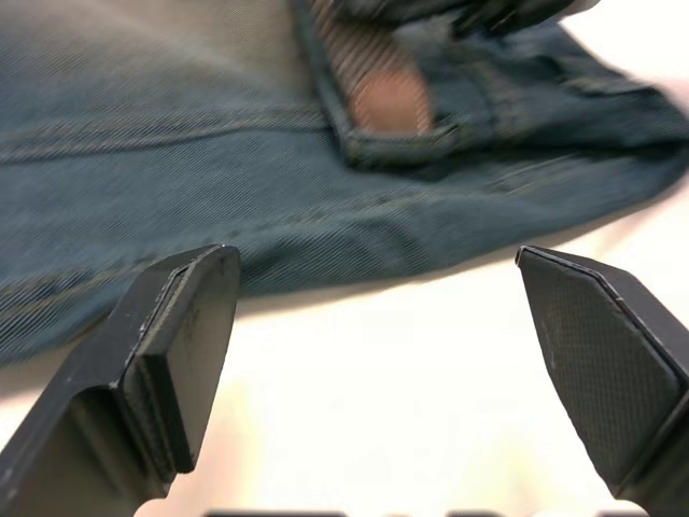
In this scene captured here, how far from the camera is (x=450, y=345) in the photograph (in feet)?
0.457

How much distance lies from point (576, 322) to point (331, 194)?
10.0cm

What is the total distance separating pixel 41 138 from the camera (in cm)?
14.0

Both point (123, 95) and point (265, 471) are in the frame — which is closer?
point (265, 471)

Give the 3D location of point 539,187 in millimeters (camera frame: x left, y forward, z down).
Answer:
(-86, 184, -30)

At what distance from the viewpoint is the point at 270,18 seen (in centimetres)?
20.0

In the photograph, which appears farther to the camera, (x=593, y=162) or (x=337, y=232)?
(x=593, y=162)

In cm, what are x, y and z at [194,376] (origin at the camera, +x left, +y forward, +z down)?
(2.4, 6.9, 1.9)

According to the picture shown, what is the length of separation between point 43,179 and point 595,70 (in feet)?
0.828

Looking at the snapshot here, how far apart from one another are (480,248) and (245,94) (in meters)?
0.112

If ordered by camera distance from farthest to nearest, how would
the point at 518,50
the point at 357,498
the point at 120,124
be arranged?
the point at 518,50 > the point at 120,124 > the point at 357,498

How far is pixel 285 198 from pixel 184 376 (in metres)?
0.096

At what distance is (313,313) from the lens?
0.470 feet

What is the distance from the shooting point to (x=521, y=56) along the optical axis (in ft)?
0.705

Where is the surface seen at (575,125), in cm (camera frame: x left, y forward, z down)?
(-10.8, 19.5, -6.1)

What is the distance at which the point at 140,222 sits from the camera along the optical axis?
0.436 feet

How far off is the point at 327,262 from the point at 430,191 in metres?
0.054

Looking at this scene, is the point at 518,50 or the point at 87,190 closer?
the point at 87,190

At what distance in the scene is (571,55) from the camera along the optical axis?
0.746ft

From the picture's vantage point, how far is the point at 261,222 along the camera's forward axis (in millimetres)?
143

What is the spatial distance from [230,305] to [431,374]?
0.070 m

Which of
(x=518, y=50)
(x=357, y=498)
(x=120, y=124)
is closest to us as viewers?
(x=357, y=498)

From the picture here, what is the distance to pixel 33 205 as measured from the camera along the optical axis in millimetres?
128
